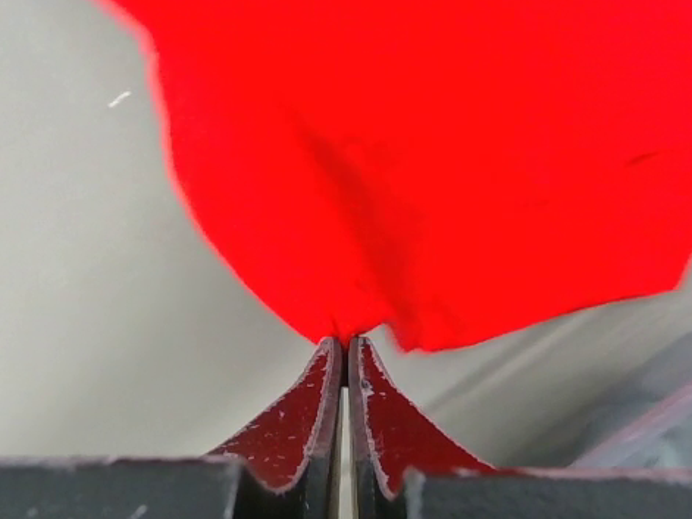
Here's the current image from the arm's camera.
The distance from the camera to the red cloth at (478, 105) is 0.297 metres.
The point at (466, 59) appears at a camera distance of 0.294 metres.
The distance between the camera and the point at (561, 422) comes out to 0.322 metres.
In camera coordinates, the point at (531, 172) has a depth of 0.303 metres.
